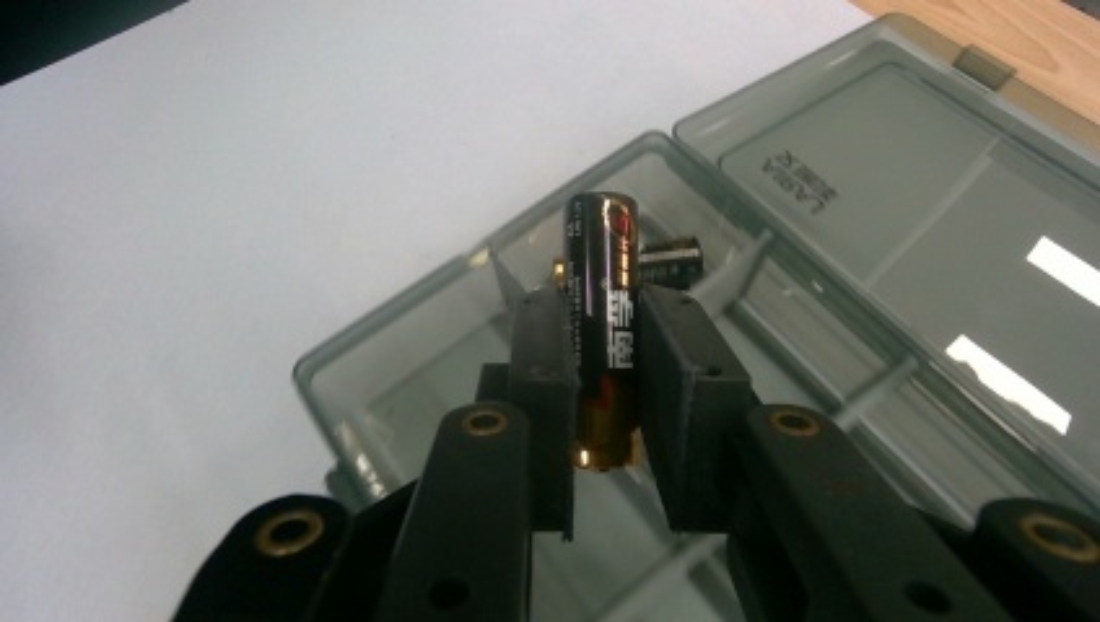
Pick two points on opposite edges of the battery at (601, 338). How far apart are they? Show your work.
Actual size ~ 4.8 cm
Opposite edges: (601, 193), (601, 467)
Size in the image = 467 - 193 = 274 px
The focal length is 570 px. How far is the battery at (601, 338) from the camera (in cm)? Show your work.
Depth = focal length * actual size / size in the image = 570 * 4.8 / 274 = 10.0 cm
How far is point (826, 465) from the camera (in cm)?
6.4
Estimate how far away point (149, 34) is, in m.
0.27
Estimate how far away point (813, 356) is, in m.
0.18
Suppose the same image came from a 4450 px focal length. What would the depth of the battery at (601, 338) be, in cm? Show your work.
Depth = focal length * actual size / size in the image = 4450 * 4.8 / 274 = 78.0 cm
